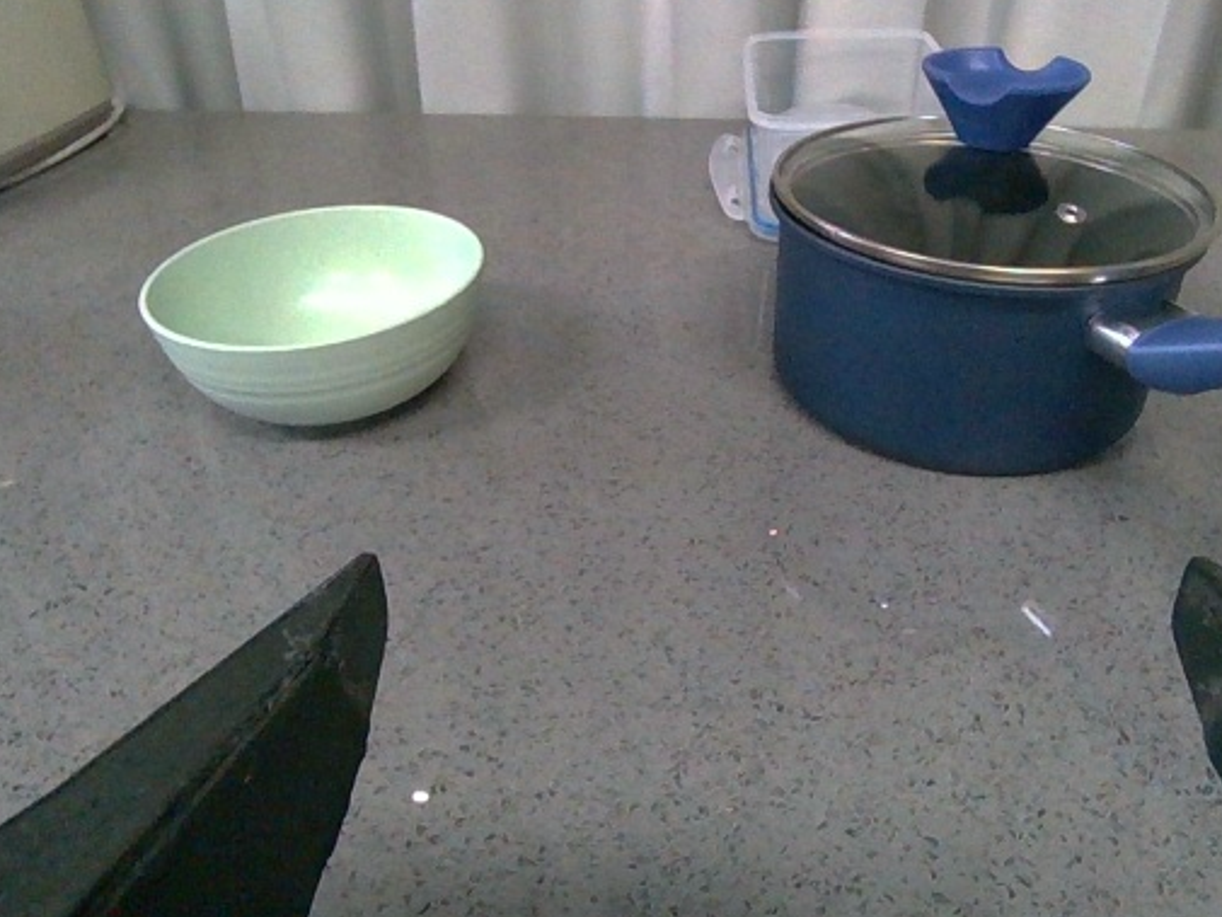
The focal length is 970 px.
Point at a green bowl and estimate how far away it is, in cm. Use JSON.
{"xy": [318, 315], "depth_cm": 45.4}
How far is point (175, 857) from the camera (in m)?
0.065
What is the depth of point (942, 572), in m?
0.327
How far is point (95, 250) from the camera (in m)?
0.557
